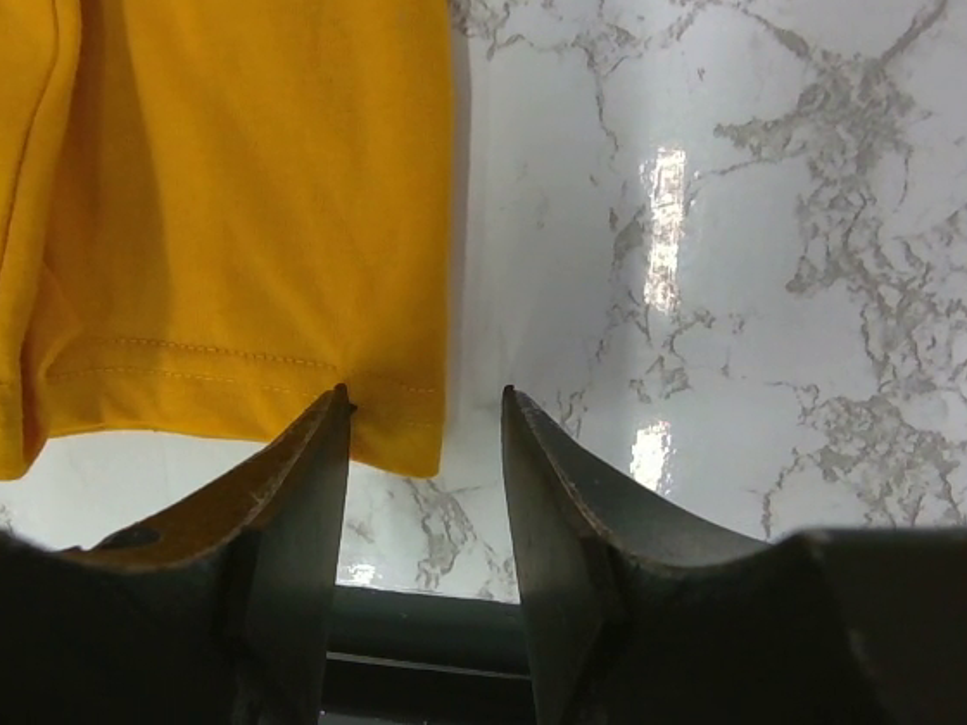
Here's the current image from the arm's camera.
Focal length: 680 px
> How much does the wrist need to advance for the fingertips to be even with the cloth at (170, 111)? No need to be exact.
45 millimeters
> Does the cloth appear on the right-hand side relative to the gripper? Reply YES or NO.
NO
